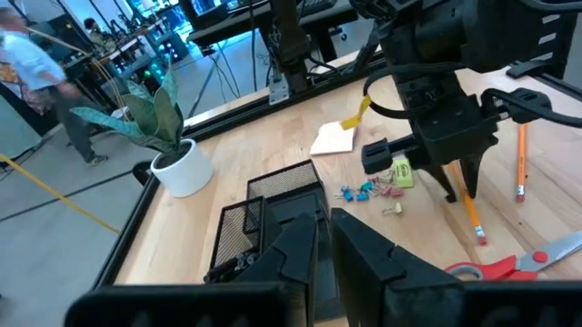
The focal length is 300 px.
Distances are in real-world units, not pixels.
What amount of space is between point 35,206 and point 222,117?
11.542 ft

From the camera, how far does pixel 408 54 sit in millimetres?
272

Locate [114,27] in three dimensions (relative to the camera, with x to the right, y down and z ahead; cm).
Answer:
(-244.0, -189.6, 396.9)

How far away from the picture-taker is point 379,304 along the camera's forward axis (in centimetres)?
6.2

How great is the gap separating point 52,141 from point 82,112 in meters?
5.86

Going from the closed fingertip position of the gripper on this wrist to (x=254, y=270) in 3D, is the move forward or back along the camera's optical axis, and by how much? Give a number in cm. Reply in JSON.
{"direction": "back", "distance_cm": 4.6}

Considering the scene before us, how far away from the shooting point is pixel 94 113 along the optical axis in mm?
489

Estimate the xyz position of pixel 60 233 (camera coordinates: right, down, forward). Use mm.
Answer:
(-1961, 566, 2454)

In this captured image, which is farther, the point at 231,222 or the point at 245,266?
the point at 231,222

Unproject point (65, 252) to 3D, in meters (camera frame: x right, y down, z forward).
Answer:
(-1.729, 0.653, 2.206)

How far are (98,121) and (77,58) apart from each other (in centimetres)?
418.9

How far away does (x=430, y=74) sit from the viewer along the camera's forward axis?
26.7 centimetres

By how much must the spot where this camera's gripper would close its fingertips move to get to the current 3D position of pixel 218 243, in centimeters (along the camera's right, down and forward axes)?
(-8.4, 5.7, 18.1)

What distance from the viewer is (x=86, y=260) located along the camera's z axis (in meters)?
2.03

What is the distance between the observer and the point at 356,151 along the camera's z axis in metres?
0.48

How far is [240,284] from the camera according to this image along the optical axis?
0.119 feet

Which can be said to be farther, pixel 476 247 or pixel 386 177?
pixel 386 177

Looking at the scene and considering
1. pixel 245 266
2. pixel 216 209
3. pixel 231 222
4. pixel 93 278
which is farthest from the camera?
pixel 93 278

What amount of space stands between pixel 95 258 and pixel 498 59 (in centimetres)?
244.9

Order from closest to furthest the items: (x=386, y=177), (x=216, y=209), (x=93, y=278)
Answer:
(x=386, y=177), (x=216, y=209), (x=93, y=278)

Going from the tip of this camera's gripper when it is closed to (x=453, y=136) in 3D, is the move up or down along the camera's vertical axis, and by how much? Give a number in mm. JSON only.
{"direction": "up", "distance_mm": 46}

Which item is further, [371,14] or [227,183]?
[227,183]

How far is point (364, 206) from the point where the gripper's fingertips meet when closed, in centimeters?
29.0

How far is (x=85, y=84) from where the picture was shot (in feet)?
12.28

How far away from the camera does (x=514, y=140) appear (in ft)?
1.22

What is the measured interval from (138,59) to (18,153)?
238.0 centimetres

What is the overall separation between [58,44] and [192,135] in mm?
4095
